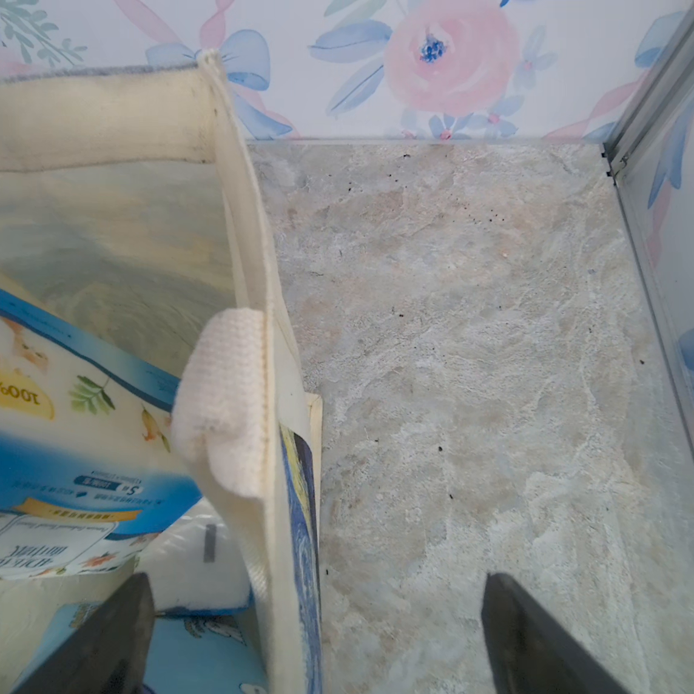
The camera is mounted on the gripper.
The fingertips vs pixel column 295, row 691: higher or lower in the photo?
higher

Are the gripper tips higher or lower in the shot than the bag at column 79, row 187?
lower

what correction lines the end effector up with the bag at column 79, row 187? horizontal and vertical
99 millimeters to the left / 74 millimeters up

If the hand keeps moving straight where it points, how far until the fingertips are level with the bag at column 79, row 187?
110 millimeters

